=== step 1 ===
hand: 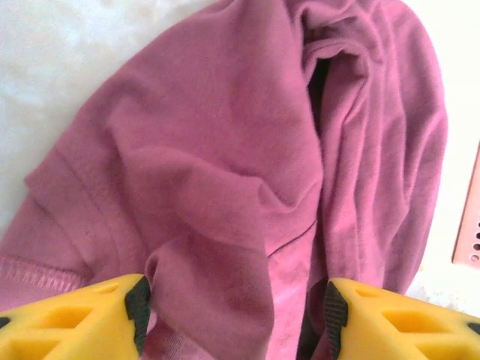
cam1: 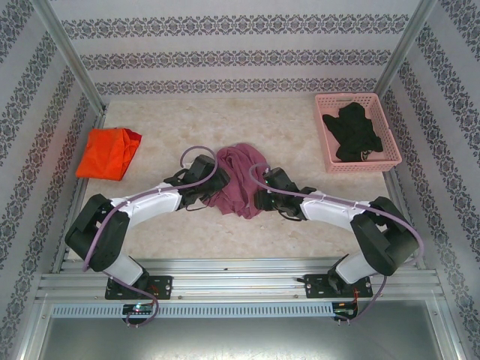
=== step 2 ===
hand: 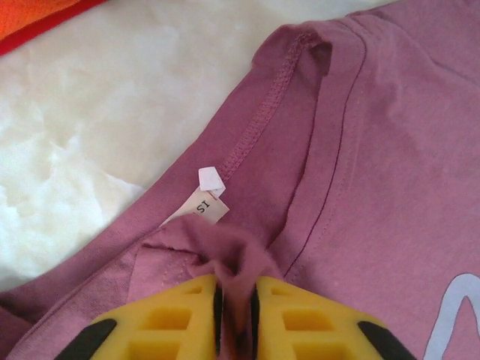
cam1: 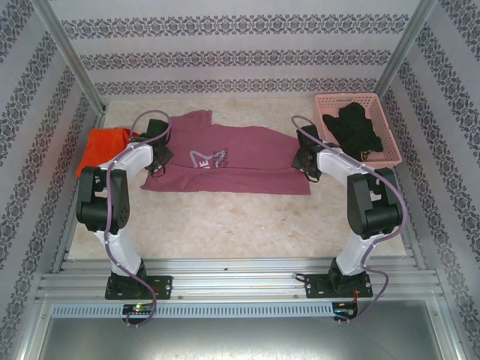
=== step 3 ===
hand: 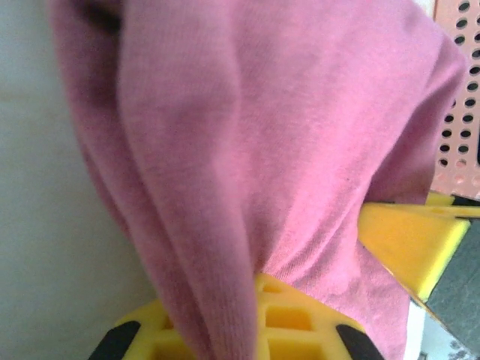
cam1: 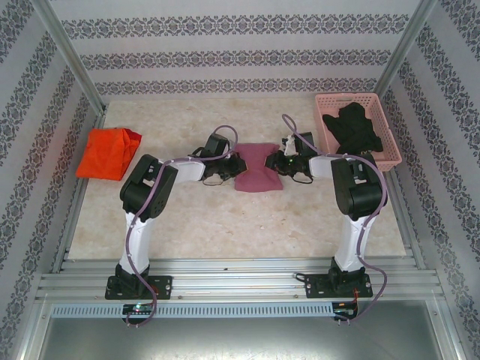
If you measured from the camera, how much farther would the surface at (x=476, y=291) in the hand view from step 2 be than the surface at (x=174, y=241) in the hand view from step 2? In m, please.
0.032 meters.
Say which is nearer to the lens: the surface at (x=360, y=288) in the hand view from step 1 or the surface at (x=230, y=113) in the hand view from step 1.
The surface at (x=360, y=288) in the hand view from step 1.
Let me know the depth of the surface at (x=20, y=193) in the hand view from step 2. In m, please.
0.130 meters.
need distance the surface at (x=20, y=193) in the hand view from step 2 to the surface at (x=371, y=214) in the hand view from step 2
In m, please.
0.163 meters.
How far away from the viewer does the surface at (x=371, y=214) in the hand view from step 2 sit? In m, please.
0.144 meters.
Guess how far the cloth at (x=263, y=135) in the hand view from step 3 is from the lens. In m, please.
0.091 meters.
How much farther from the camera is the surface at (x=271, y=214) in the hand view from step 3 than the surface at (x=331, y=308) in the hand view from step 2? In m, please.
0.024 meters.
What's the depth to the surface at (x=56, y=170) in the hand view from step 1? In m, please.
0.122 meters.
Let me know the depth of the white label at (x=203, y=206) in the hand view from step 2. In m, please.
0.132 meters.
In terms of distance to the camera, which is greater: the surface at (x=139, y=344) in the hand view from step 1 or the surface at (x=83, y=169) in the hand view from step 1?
The surface at (x=83, y=169) in the hand view from step 1.
